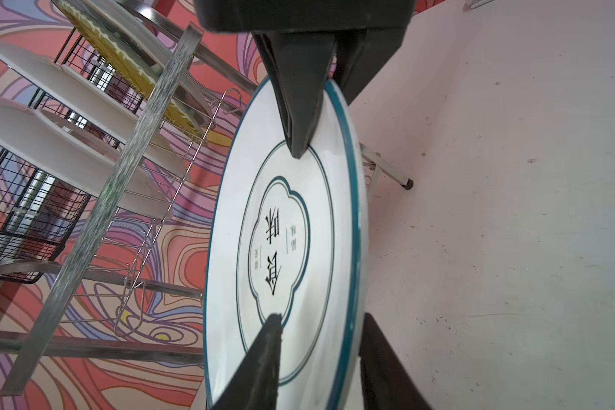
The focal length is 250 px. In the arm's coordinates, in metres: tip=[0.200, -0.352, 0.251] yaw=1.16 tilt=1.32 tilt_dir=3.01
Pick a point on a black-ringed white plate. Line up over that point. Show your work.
Black-ringed white plate: pixel (290, 230)
Spot straight below the gripper: (324, 333)
Offset right in the picture: about -0.023 m
Offset up in the picture: about 0.052 m
Picture right, in the arm's axes = (cos(yaw), sin(yaw)) = (cos(1.16), sin(1.16)) = (0.399, 0.917)
Picture up, in the arm's axes = (-sin(yaw), cos(yaw)) = (-0.917, 0.399)
Move = offset right * picture right + offset up * picture up = -0.023 * (0.399, 0.917) + 0.052 * (-0.917, 0.399) = (-0.057, 0.000) m
Target = tip + move = (0.200, -0.352) + (-0.057, 0.000) = (0.143, -0.352) m
Length of the move = sqrt((-0.057)^2 + 0.000^2) = 0.057 m
Lined up before the move (within 0.02 m)? 0.057 >= 0.02, so no
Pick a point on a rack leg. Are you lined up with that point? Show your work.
Rack leg: pixel (84, 249)
Spot straight below the gripper: (324, 333)
Offset right in the picture: about -0.169 m
Offset up in the picture: about 0.069 m
Picture right, in the arm's axes = (cos(yaw), sin(yaw)) = (cos(1.16), sin(1.16)) = (0.399, 0.917)
Picture up, in the arm's axes = (-sin(yaw), cos(yaw)) = (-0.917, 0.399)
Move = offset right * picture right + offset up * picture up = -0.169 * (0.399, 0.917) + 0.069 * (-0.917, 0.399) = (-0.131, -0.127) m
Target = tip + move = (0.200, -0.352) + (-0.131, -0.127) = (0.069, -0.479) m
Length of the move = sqrt((-0.131)^2 + (-0.127)^2) = 0.182 m
Lined up (within 0.02 m)? 0.182 >= 0.02, so no
